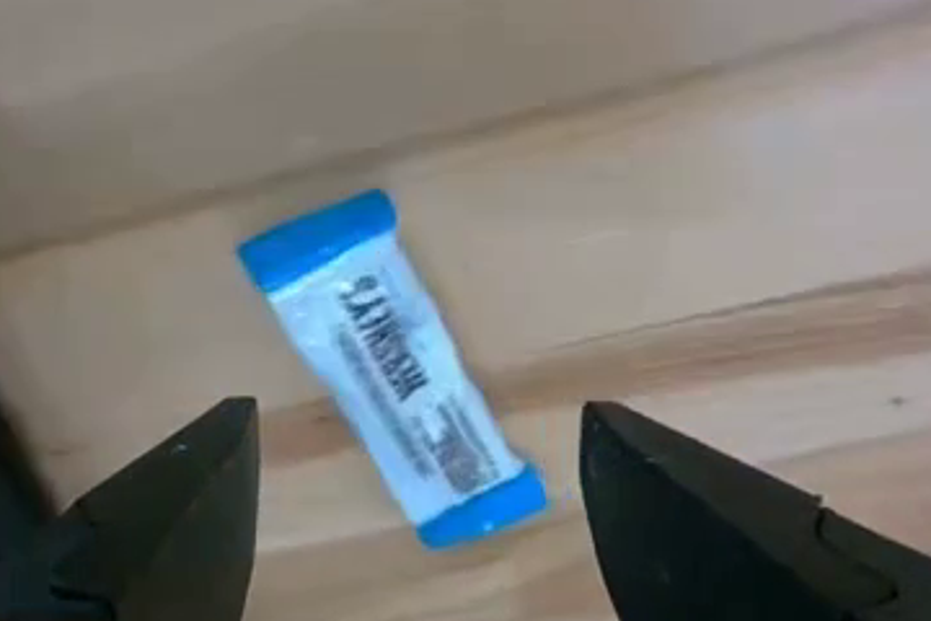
Given the gripper's current pointing direction, how far ahead of the fingertips is the blue-and-white candy bar? A rough figure will do.
roughly 8 cm

Is the pointing axis of your fingers within 1.3 cm of the blue-and-white candy bar?
no

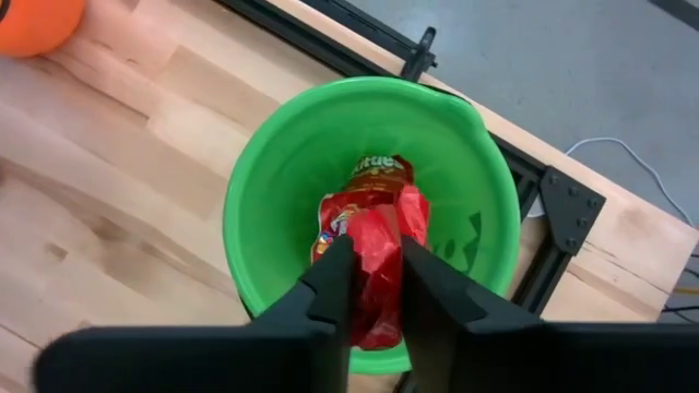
Given the gripper's current pointing direction, how far ahead of the fingertips is the green bucket at 263,164? A rough figure will do.
roughly 11 cm

Is the pointing axis of your fingers within 3.3 cm of the green bucket at 263,164?
no

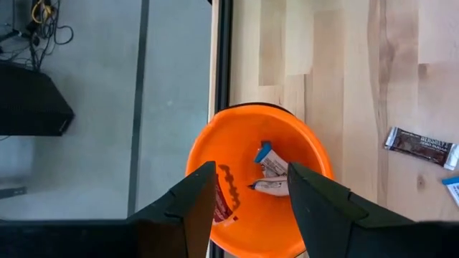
Given the gripper's current pointing direction, how far ahead of the fingertips is the orange bucket at 237,129? A rough figure will do.
roughly 19 cm

Is the pointing axis of your fingers within 3 cm of the orange bucket at 237,129?
no

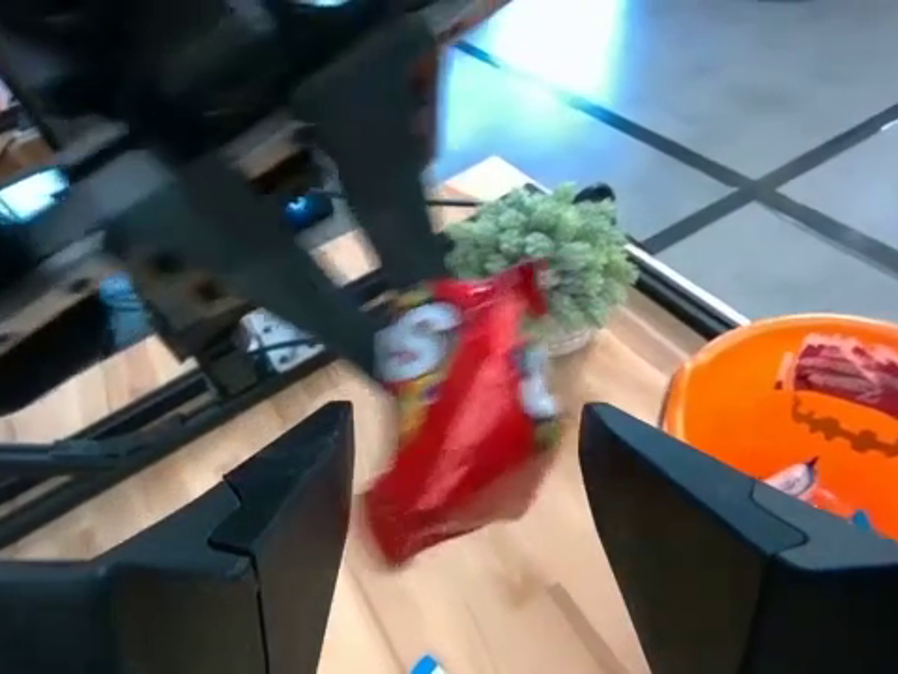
Given the gripper's current pointing direction, how far ahead of the fingertips is the small potted plant at 550,246? A rough figure will do.
roughly 36 cm

